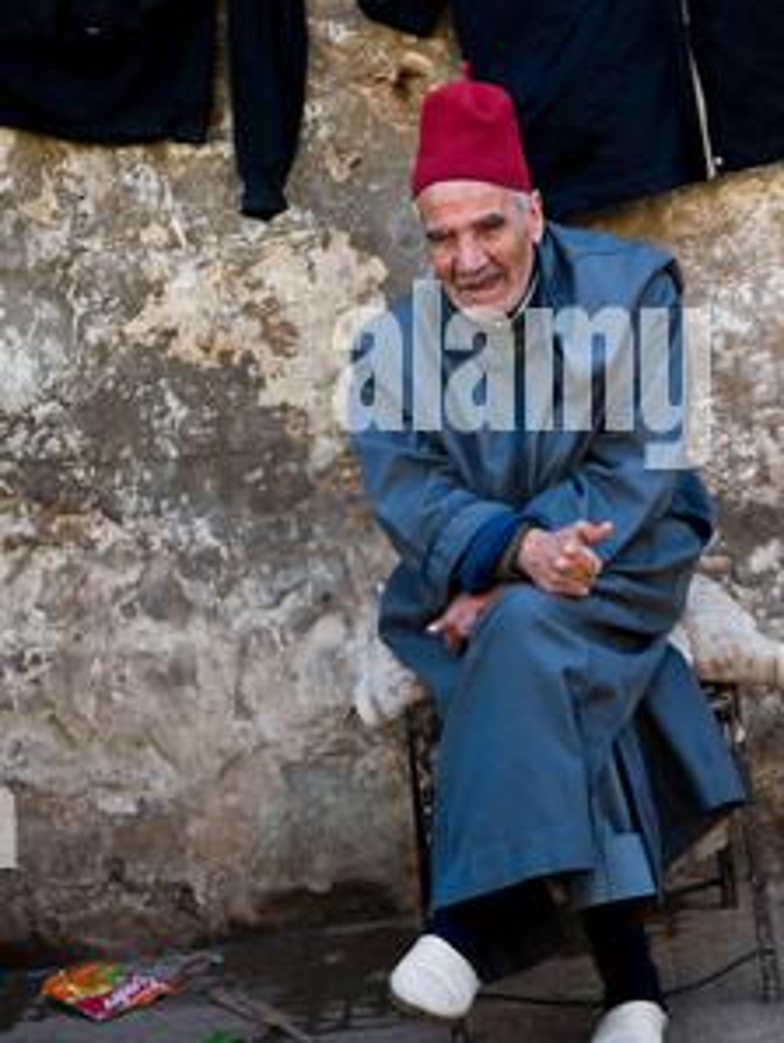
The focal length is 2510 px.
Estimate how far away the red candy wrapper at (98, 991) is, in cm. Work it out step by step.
Edges: (40, 991), (173, 991)
True size ≈ 26.1 cm
Apparent size = 173 - 40 = 133 px
Depth = focal length · true size / apparent size = 2510 · 26.1 / 133 = 492.6 cm
